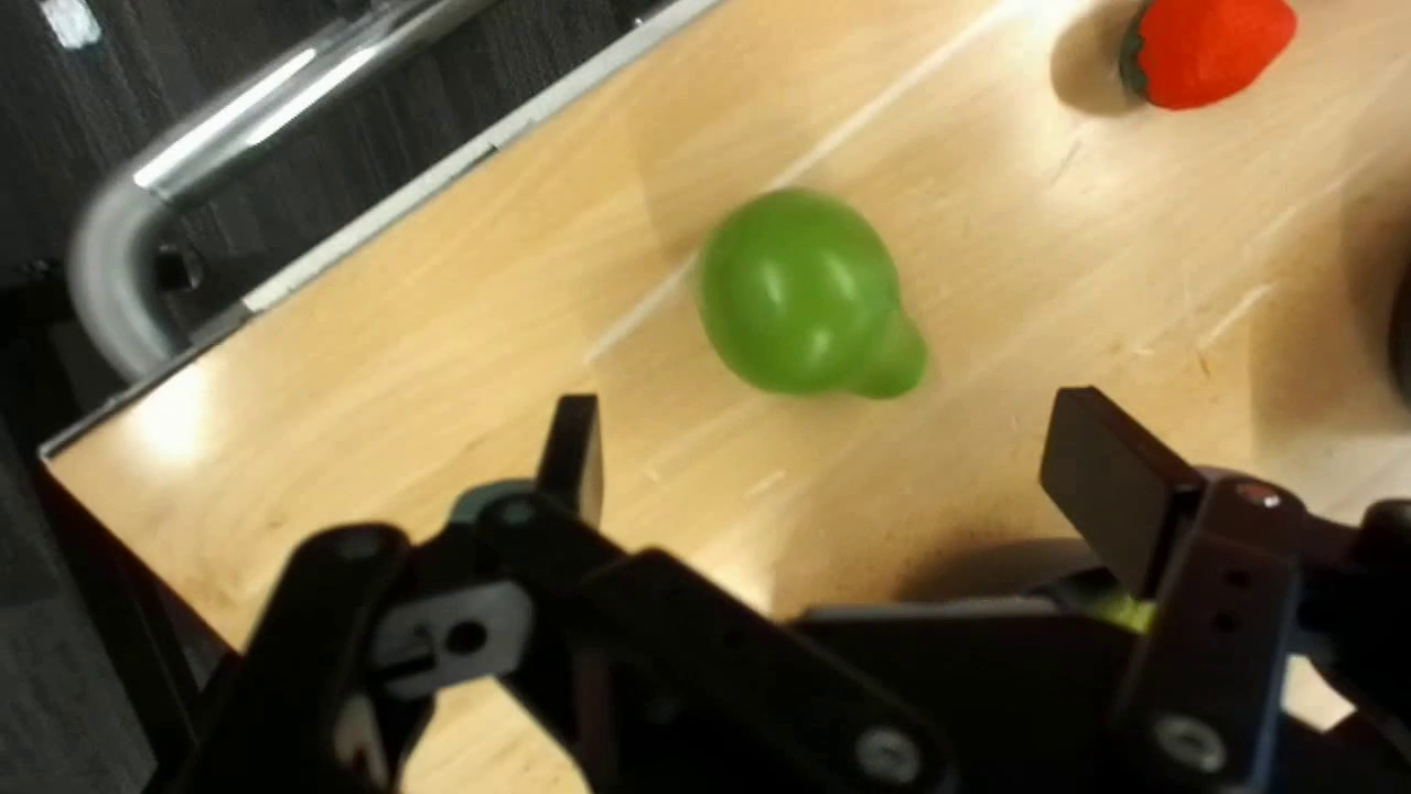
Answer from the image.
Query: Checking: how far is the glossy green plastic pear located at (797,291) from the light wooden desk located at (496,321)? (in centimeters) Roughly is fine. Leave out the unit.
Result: 12
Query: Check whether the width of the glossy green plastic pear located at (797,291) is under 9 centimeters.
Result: yes
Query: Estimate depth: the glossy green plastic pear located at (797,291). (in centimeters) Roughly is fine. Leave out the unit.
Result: 23
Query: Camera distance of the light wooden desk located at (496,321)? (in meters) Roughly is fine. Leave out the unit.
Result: 0.29
